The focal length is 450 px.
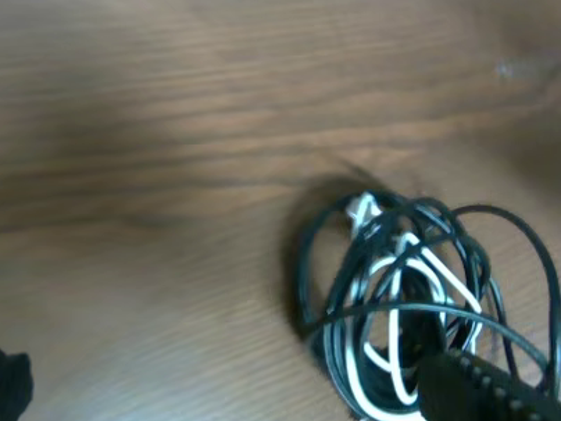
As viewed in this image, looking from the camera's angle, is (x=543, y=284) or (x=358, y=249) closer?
(x=358, y=249)

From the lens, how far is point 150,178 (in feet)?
0.798

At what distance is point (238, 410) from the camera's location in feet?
0.750

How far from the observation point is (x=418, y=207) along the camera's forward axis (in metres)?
0.252

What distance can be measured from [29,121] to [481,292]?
26.5 centimetres

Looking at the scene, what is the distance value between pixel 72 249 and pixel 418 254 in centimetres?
17.6

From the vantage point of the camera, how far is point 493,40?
387mm

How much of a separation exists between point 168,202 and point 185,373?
3.56 inches

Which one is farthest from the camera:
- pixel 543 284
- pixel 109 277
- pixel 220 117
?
pixel 543 284

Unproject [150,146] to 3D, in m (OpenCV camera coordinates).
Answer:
(-0.073, -0.036, 0.248)

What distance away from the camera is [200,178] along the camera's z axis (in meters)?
0.255

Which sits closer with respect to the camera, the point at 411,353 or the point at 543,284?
the point at 411,353

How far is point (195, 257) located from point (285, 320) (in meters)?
0.061

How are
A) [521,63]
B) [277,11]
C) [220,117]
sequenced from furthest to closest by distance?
[521,63], [277,11], [220,117]

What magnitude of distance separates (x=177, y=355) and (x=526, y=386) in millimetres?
177

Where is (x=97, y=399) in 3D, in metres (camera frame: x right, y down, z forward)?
(-0.087, 0.090, 0.204)

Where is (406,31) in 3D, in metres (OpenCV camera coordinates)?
(0.093, -0.134, 0.352)

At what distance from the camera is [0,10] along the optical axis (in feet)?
0.773

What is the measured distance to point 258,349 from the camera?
0.793 feet

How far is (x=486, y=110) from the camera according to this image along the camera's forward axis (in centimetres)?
36.1

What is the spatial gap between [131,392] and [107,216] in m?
0.089

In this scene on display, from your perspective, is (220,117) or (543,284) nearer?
(220,117)

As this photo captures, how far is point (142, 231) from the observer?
23.4cm
